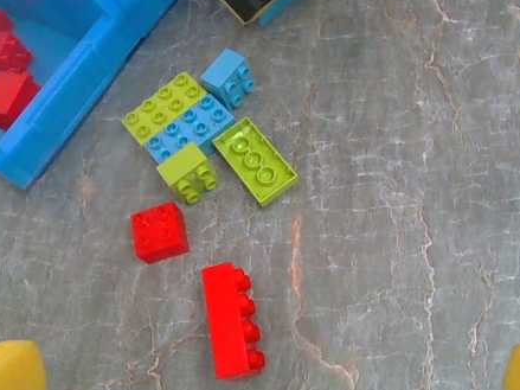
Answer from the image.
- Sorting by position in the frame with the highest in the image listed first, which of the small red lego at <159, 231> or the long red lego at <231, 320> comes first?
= the small red lego
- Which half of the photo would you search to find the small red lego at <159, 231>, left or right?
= left
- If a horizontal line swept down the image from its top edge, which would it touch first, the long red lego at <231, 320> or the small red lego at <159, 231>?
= the small red lego
